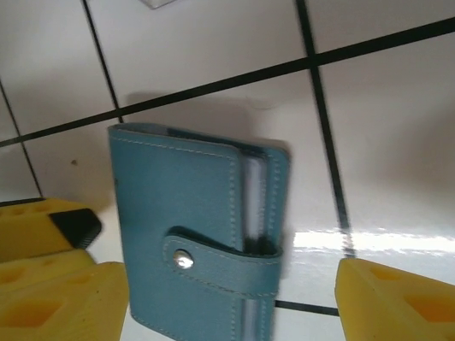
- Is the silver stud at a distance of less than 1 inch from the tips of the gripper fingers? (yes/no)
- No.
- is the card holder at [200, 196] more right than the gripper fingers
(yes/no)
- No.
- How much does the wrist need to advance for the fingertips to be even with the card holder?
- 1.7 inches.
